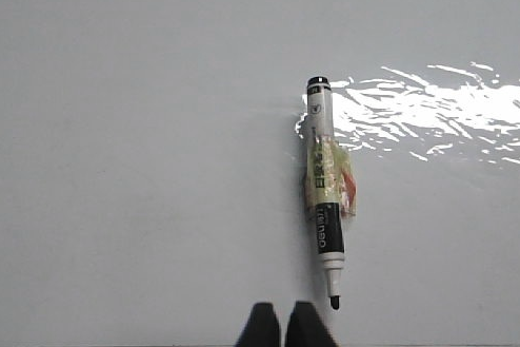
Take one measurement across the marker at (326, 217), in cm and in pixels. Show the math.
Real span ~ 13.4 cm
Edges: (315, 77), (334, 309)
Apparent span = sqrt((334 - 315)**2 + (309 - 77)**2) = 233 px
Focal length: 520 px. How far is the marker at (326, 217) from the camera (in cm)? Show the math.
Distance from the camera = focal length * real span / apparent span = 520 * 13.4 / 233 = 29.9 cm
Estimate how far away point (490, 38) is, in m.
0.357
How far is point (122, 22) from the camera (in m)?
0.352
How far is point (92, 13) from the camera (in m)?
0.354
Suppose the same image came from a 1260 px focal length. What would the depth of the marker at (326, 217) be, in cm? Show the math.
Distance from the camera = focal length * real span / apparent span = 1260 * 13.4 / 233 = 72.5 cm
